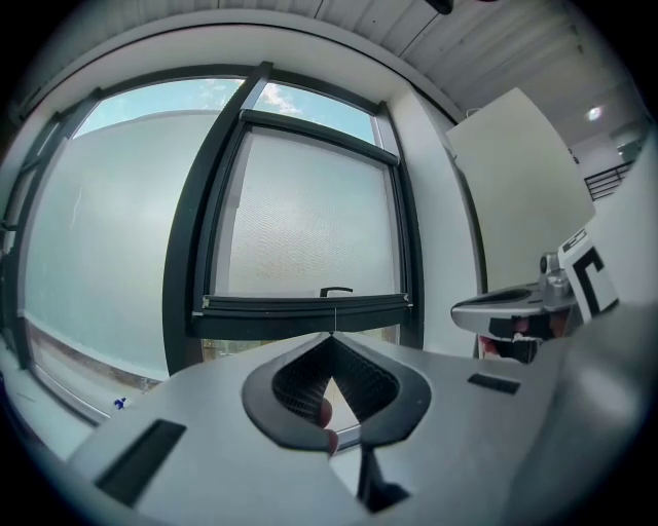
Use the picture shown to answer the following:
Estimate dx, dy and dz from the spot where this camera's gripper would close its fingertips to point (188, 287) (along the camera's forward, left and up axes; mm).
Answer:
(235, 404, -21)

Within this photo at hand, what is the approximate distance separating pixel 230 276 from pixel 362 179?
771mm

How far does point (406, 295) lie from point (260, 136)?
101.0 centimetres

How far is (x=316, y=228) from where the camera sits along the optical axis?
2.051ft

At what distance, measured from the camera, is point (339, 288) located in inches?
23.14

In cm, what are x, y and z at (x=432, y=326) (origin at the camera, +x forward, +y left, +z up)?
(59.7, -46.4, -29.7)

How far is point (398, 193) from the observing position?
0.741 m

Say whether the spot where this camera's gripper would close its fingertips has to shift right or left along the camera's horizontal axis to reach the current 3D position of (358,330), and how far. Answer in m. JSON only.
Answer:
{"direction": "right", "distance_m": 0.102}

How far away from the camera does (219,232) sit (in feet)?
1.513

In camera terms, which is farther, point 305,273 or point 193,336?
point 305,273

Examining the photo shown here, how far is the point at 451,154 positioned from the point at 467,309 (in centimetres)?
81.7

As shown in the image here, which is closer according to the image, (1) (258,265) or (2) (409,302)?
(1) (258,265)

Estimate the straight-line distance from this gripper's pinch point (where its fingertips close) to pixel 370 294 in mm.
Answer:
608

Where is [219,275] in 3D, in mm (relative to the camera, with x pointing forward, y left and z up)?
(462, 374, -52)

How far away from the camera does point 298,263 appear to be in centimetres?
57.7

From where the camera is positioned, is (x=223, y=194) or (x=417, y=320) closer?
(x=223, y=194)

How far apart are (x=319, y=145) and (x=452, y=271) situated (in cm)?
84.0

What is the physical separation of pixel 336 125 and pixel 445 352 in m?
1.313

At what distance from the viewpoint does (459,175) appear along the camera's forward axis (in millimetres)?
511

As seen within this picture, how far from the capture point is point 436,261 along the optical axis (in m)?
0.614

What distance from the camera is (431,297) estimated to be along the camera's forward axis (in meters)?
0.623

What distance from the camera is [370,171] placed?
2.648 ft

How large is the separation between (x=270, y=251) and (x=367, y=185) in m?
0.607

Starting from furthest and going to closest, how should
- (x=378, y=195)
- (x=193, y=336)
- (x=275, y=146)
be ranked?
(x=378, y=195)
(x=275, y=146)
(x=193, y=336)

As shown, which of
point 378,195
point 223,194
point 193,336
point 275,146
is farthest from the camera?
point 378,195

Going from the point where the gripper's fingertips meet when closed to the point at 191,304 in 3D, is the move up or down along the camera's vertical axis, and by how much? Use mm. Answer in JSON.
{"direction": "down", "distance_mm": 74}

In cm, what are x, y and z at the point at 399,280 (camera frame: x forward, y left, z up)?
(70.7, -33.6, -9.8)
